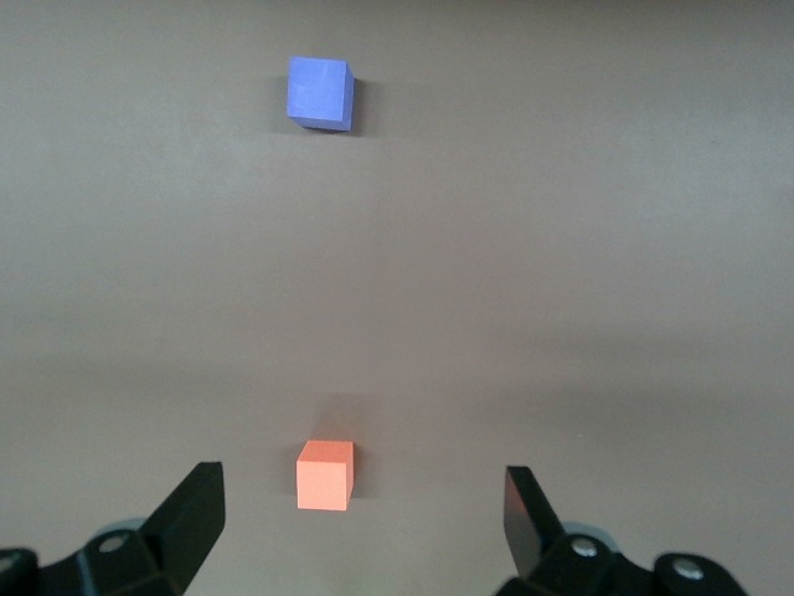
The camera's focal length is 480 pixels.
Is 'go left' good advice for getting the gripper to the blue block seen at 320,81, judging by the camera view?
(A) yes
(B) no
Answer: A
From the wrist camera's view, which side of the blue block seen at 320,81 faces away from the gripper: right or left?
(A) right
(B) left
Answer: B
